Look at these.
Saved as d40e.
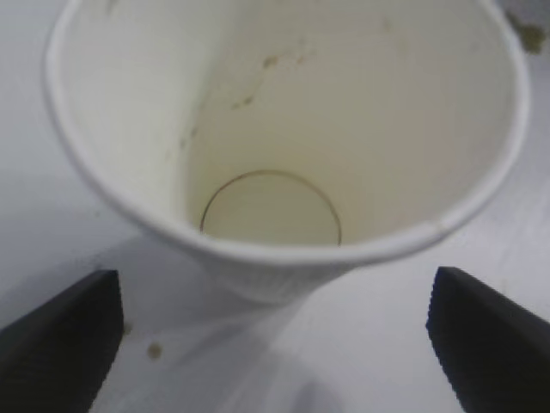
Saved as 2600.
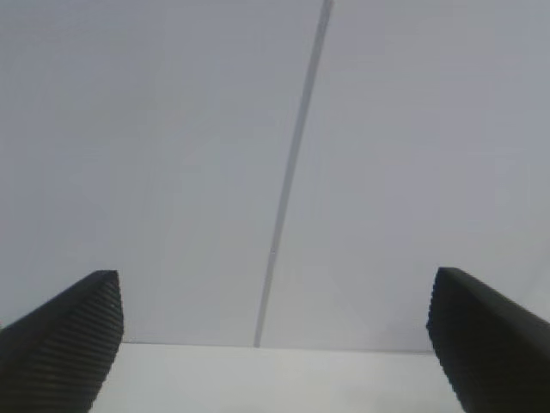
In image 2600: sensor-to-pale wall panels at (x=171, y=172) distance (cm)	52.0
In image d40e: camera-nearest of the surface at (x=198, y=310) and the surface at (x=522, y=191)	surface at (x=198, y=310)
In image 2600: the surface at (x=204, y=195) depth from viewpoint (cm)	53.8
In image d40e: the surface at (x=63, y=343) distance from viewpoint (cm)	9.2
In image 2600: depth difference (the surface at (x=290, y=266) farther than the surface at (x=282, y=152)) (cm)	8.3
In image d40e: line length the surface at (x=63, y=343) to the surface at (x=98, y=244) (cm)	12.6
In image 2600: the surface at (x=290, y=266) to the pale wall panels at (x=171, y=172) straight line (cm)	20.4
